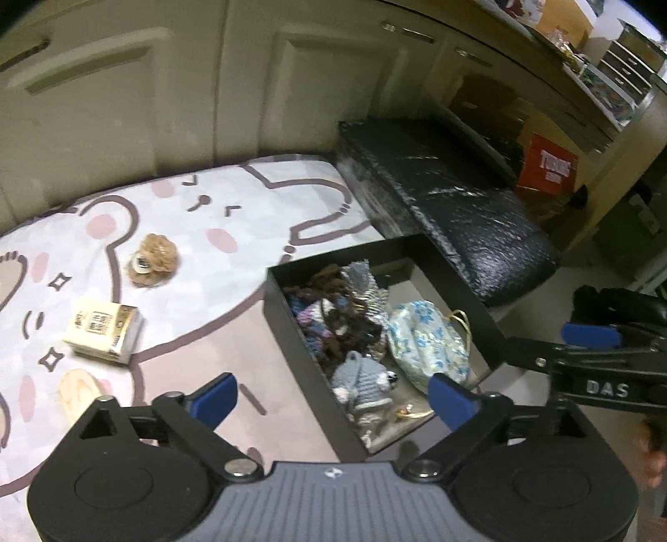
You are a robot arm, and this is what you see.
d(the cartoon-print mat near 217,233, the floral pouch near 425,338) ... 26.9 cm.
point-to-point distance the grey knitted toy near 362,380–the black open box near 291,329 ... 7.1 cm.
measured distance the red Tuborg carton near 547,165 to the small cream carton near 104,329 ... 72.7 cm.
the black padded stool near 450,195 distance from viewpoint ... 38.2 cm.
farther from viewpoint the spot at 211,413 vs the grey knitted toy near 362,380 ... The grey knitted toy near 362,380.
